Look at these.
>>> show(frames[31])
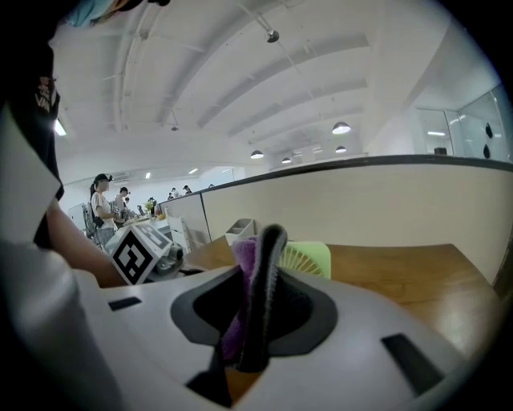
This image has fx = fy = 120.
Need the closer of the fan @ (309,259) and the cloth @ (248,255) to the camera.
cloth
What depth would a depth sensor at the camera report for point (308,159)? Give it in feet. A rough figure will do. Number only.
18
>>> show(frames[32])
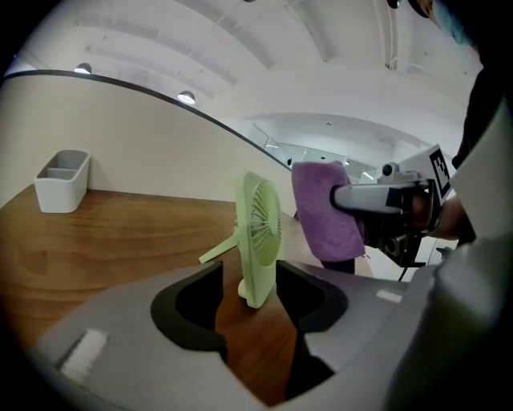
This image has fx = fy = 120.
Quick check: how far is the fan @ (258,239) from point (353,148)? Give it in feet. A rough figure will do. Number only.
13
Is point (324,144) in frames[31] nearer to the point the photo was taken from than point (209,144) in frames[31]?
no
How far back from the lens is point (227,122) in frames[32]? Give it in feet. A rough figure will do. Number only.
10
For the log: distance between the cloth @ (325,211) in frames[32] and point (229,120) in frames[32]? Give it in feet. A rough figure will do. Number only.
13
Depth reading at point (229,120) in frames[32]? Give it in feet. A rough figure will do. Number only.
10
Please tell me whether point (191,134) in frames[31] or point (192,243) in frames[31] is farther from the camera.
point (191,134) in frames[31]
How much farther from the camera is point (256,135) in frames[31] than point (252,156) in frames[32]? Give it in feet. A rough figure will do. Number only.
14
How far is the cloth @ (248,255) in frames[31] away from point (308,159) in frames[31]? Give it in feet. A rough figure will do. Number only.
21
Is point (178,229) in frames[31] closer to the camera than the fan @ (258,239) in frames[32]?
no
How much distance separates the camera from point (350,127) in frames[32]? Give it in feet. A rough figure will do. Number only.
7
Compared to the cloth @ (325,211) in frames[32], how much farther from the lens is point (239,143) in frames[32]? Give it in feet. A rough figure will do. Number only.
1
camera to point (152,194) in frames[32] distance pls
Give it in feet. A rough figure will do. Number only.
1
